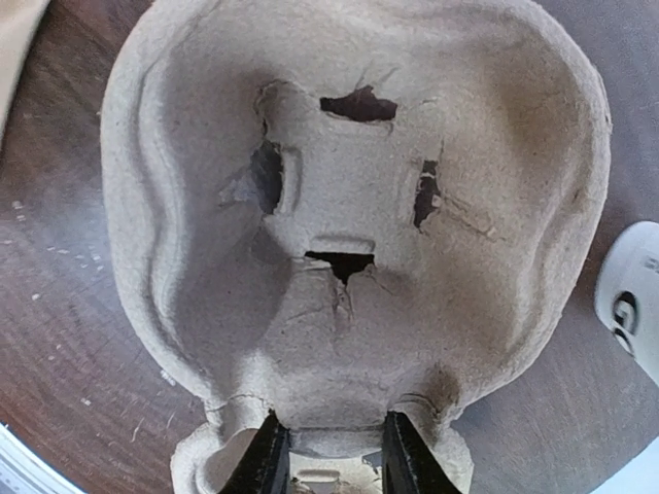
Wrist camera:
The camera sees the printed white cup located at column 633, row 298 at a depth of 11.0 cm.
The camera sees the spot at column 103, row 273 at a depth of 12.1 cm.
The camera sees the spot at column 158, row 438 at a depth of 15.2 cm.
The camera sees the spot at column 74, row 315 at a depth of 12.6 cm.
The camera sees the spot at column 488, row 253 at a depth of 8.5 cm.
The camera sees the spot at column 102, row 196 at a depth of 11.1 cm.
